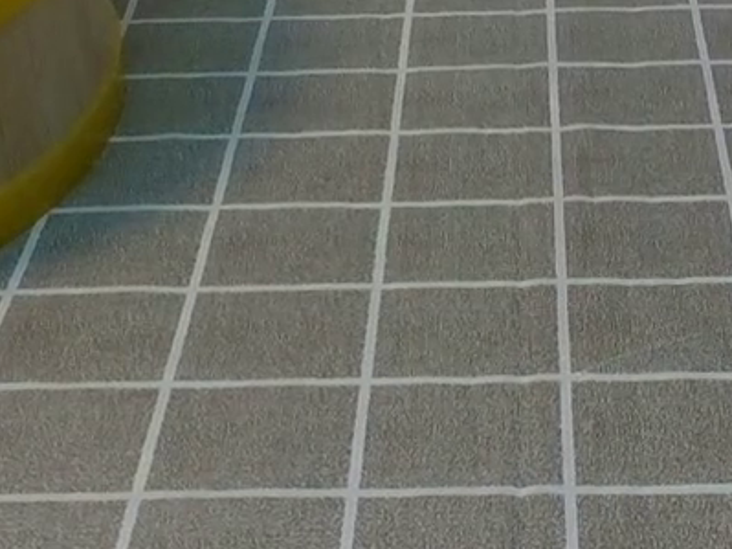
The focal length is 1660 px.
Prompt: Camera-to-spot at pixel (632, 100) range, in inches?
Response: roughly 19.4 inches

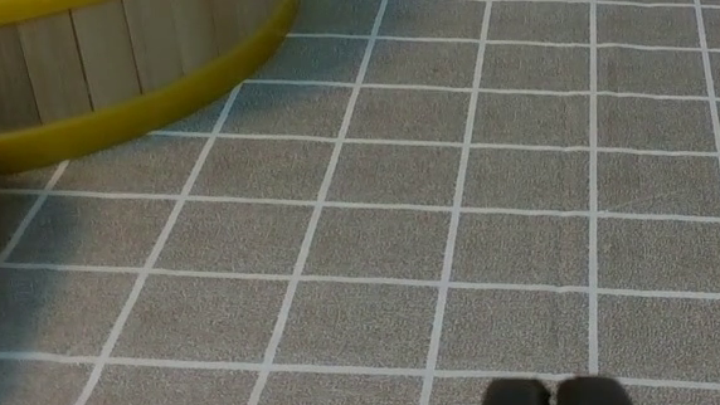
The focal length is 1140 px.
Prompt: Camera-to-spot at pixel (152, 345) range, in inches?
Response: roughly 13.6 inches

